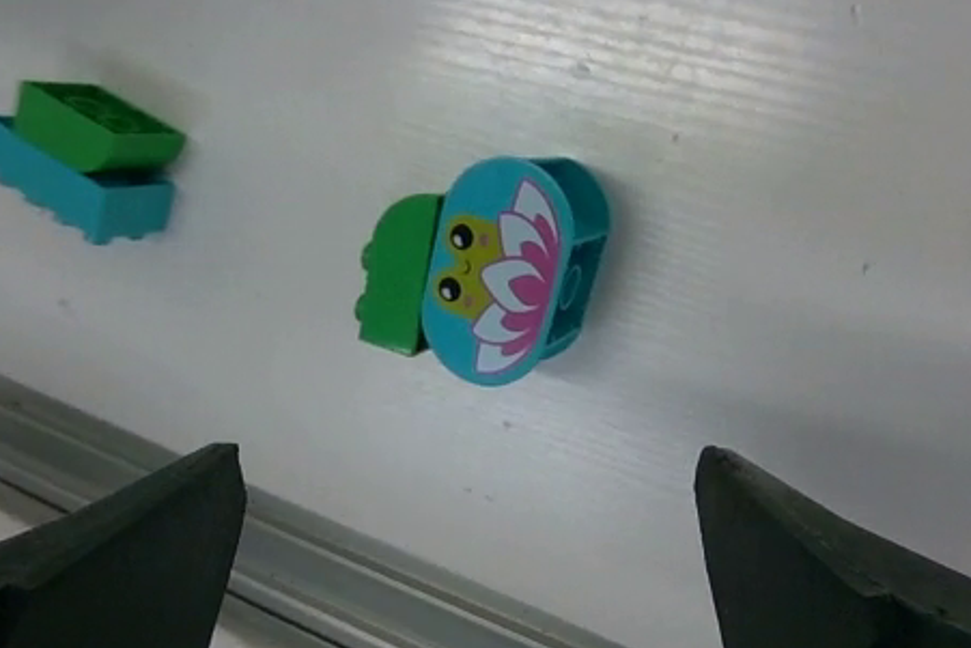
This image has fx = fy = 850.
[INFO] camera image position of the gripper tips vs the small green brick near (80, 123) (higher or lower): lower
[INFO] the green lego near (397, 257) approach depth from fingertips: 0.093 metres
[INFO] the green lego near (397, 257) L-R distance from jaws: left 0.023 metres
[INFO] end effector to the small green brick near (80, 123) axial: 0.157 metres
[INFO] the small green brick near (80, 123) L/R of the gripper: left
